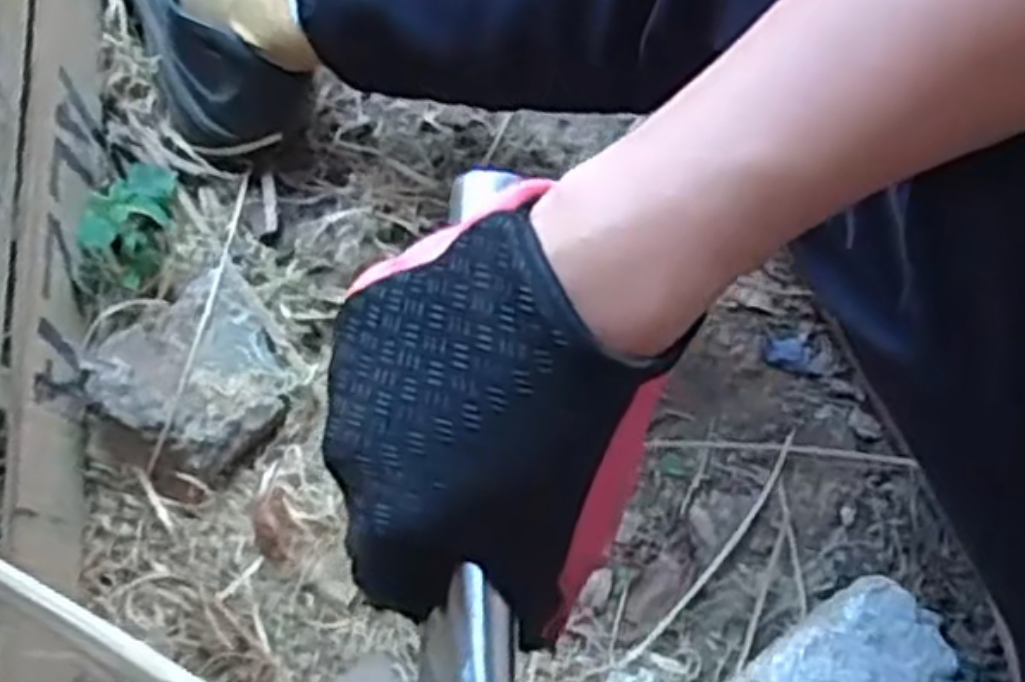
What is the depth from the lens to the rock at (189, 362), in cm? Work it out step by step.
Edge pixels: (90, 402), (277, 324)
True size across the line of sight ≈ 11.5 cm
Size in the image = √((277 − 90)² + (402 − 324)²) = 203 px
Focal length ≈ 1110 px
Depth = focal length × true size ÷ size in the image = 1110 × 11.5 ÷ 203 = 62.9 cm
